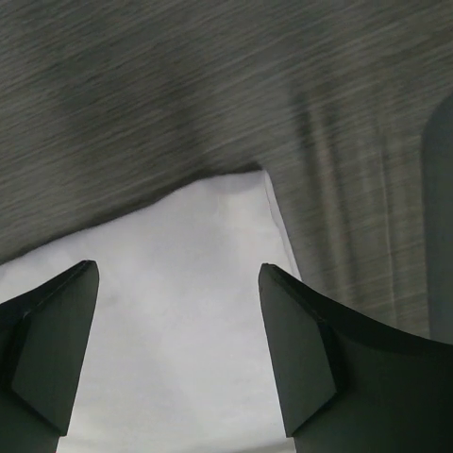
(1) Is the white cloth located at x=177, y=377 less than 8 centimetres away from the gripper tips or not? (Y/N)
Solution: N
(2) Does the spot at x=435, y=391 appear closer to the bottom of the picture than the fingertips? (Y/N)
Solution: Y
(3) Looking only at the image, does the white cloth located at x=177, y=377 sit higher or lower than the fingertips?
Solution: lower
